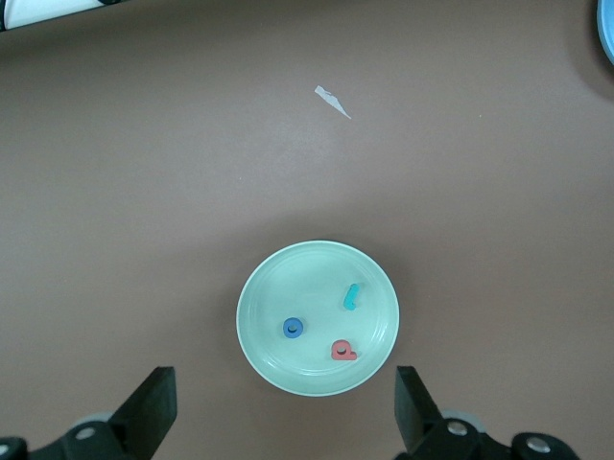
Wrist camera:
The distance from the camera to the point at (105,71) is 431 millimeters.
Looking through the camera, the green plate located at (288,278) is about 464 millimeters away.
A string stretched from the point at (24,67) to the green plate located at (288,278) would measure 393 millimeters.
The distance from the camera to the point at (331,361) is 479 millimeters.
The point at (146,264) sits 460 millimeters from the camera.
